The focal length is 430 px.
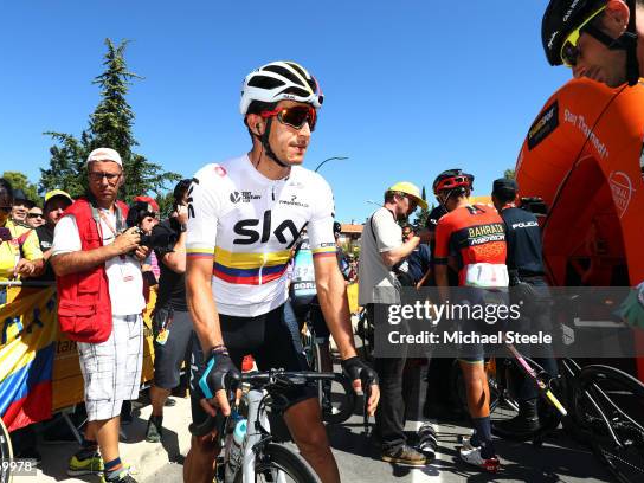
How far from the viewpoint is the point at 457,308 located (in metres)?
4.29

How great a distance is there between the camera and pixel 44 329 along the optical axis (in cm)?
352

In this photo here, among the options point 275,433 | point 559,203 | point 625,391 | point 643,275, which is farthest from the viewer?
point 559,203

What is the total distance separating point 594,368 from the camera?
137 inches

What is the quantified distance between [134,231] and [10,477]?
5.86ft

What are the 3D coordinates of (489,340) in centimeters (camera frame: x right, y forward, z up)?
(154, 404, -91)

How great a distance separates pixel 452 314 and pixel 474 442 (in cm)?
123

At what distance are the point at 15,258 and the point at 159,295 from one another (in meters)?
1.24

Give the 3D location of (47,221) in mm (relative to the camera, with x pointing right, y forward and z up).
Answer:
(-3159, 4874, 225)

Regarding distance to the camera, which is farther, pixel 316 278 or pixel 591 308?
pixel 591 308

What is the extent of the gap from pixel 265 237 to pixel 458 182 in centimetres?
252

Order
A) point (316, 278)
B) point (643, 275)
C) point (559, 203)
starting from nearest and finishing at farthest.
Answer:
point (316, 278) < point (643, 275) < point (559, 203)

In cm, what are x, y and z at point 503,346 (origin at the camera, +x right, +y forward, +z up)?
(175, 421, -101)

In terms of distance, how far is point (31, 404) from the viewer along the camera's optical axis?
3327 mm

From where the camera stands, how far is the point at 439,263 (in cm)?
422

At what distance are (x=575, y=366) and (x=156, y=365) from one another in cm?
379

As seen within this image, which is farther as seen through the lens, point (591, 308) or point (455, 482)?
point (591, 308)

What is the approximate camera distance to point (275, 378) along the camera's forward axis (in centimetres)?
181

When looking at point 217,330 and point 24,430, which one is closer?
point 217,330

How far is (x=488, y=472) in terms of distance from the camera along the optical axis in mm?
3715

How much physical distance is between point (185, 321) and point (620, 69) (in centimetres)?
382

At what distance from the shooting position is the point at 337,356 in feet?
26.7

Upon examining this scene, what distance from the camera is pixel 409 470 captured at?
12.3 ft
